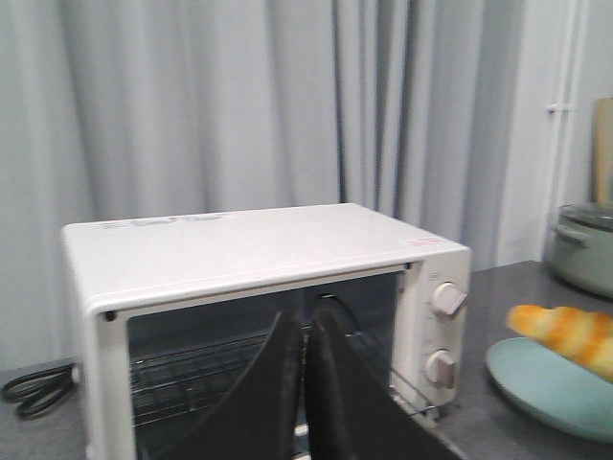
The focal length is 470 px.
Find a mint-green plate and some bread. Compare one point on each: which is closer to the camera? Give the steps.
Mint-green plate: at (560, 393), depth ≈ 56.9 cm
Bread: at (578, 334), depth ≈ 38.5 cm
Compare the depths: 38.5 < 56.9
Closer: bread
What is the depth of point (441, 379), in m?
0.48
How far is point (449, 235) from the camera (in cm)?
94.8
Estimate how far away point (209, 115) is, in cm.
66.7
